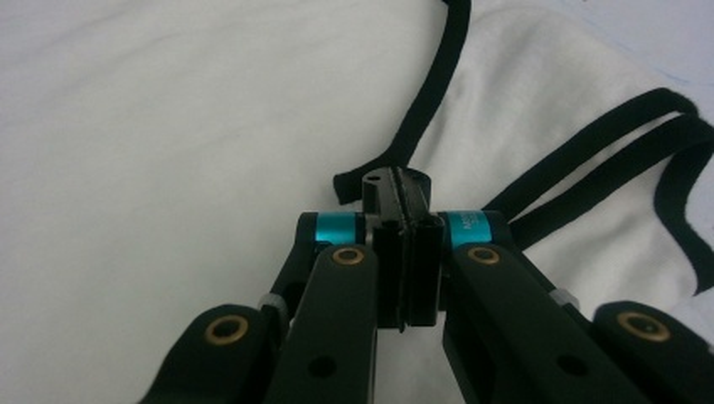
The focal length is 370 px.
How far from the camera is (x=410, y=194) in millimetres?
91

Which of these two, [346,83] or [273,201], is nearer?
[273,201]

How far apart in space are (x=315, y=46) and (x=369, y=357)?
0.131 metres

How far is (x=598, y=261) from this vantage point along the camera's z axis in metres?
0.113

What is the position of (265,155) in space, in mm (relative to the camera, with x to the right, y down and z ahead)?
(-30, -15, 122)

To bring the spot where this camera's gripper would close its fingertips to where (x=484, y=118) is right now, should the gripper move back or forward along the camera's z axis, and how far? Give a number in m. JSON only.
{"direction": "forward", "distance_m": 0.027}

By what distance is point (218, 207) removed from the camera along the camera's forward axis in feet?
0.367

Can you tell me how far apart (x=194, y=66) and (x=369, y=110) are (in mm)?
68

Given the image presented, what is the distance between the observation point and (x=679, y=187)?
12.9 cm

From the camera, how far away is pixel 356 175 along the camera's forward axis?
12.2 centimetres

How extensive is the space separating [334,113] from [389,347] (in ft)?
0.270

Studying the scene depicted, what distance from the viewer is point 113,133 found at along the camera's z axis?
12.1 cm

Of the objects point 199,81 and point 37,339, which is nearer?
point 37,339

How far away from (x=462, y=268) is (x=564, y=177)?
74 mm

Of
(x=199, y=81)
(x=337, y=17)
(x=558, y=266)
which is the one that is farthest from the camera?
(x=337, y=17)

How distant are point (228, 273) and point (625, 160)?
128 mm

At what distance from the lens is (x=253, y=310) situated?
64 mm

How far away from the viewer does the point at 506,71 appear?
15.3cm

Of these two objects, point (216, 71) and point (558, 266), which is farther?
point (216, 71)

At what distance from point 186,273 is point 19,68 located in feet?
0.339

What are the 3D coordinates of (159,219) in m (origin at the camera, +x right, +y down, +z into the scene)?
(-0.059, 0.005, 0.109)

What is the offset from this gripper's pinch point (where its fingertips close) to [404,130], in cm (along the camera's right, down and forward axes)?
(0.9, -3.2, 1.9)

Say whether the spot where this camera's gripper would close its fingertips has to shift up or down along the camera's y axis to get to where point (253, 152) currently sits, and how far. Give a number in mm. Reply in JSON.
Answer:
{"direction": "up", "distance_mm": 23}

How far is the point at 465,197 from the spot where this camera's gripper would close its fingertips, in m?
0.030

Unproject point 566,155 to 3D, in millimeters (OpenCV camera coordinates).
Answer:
(70, -15, 122)

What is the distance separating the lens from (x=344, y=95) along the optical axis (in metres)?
0.138

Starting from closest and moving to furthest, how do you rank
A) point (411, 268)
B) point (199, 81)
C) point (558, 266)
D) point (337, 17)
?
point (411, 268)
point (558, 266)
point (199, 81)
point (337, 17)
